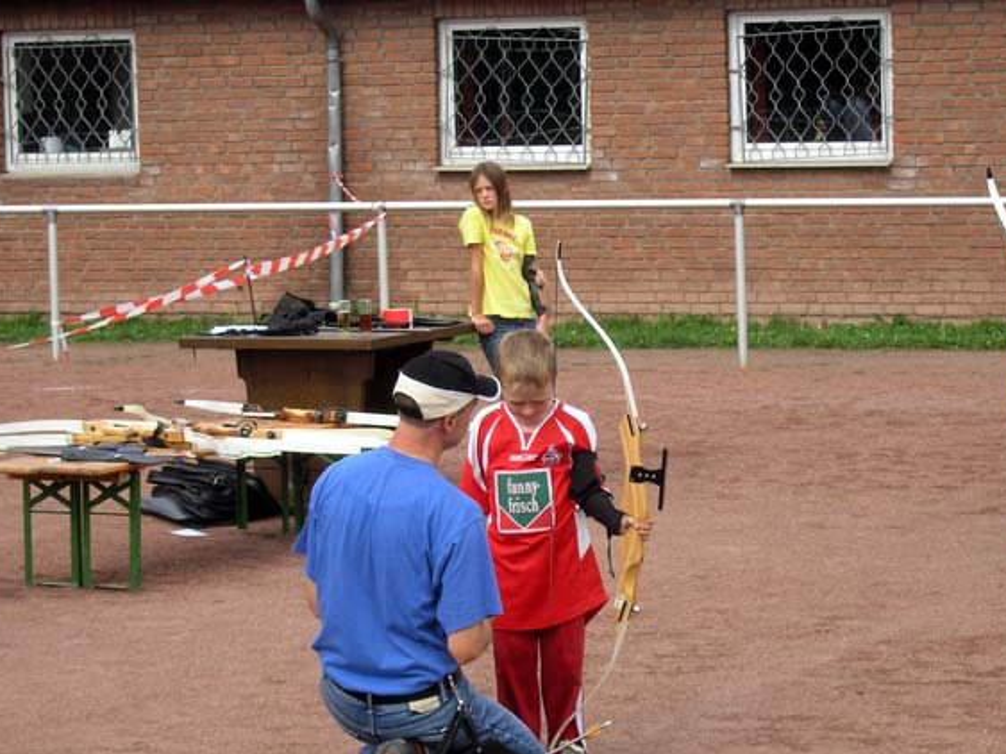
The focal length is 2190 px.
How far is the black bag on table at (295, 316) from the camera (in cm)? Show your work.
Edges: (268, 315), (332, 315)
Real size: about 35.3 cm
Size in the image = 332 - 268 = 64 px
Distance from the camera = focal length * real size / size in the image = 2190 * 35.3 / 64 = 1207.9 cm
